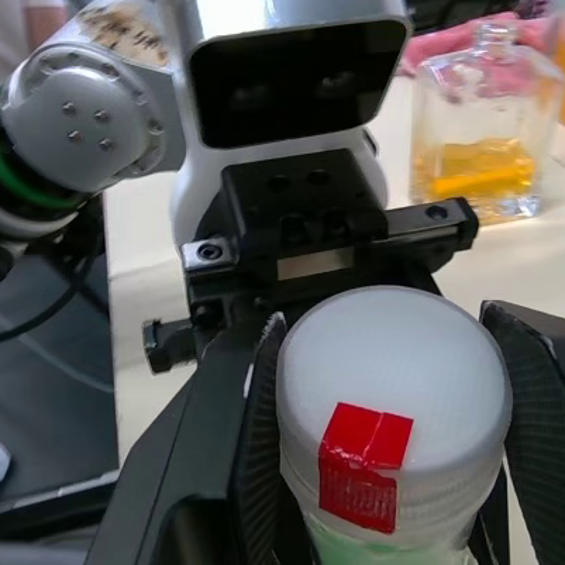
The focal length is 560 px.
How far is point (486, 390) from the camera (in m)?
0.08
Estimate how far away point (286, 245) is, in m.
0.13
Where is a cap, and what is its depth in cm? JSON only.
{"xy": [393, 390], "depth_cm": 8.1}
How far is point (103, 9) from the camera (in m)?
0.20
